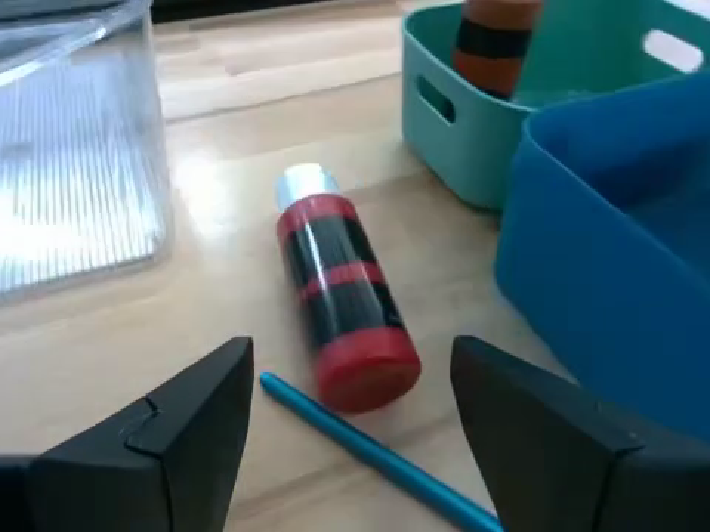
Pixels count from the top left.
**Question:** Assess if the surface at (329, 25) is at a larger distance from the camera than the surface at (624, 314).
**Answer:** yep

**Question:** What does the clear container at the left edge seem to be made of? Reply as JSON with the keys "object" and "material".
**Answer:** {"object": "clear container", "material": "plastic"}

**Question:** Checking: how far is the spot at (385, 457) from my camera right now in centimetres?
**Answer:** 14.7

**Question:** How far is the surface at (527, 479) to the spot at (385, 457) in centimetres?
**Answer:** 7.5

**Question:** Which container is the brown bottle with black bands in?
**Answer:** The teal green bin

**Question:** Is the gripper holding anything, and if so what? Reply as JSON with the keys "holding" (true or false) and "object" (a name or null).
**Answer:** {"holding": false, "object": null}

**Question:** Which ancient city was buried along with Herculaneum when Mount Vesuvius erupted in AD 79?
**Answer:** Pompeii was buried along with Herculaneum in that eruption.

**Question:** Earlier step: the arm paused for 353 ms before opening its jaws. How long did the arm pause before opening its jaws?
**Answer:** 353 ms

